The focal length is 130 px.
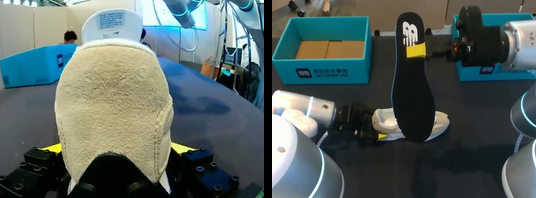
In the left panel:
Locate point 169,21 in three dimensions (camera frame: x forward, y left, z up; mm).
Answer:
(1626, -606, 1182)

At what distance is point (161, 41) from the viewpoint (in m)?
1.978

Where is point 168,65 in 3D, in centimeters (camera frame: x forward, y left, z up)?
(67.8, -21.0, 18.6)

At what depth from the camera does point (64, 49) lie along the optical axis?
0.473 metres

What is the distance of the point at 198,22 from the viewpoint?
1.447 meters

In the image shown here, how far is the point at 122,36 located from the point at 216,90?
1.158 feet

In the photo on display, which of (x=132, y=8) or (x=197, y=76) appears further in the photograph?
(x=132, y=8)

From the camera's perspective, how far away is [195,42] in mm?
1807

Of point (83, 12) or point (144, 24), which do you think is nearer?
point (144, 24)

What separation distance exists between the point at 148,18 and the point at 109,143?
2.148 m

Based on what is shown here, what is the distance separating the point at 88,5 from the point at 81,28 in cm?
52.3

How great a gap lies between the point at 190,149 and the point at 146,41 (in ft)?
7.247

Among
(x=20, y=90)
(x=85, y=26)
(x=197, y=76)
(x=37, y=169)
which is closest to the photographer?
(x=37, y=169)

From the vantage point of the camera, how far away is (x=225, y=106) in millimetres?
247

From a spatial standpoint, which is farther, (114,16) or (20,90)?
(20,90)

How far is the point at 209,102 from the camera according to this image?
272 millimetres

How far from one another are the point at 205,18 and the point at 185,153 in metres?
2.105

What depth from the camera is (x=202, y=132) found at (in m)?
0.174

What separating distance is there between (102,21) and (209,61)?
196.2cm

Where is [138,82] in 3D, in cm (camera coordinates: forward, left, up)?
(5.6, -0.3, 0.7)

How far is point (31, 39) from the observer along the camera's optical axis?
1593mm

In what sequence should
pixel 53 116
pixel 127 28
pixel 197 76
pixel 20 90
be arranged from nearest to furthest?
pixel 127 28 < pixel 53 116 < pixel 20 90 < pixel 197 76

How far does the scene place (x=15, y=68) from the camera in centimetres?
33.0
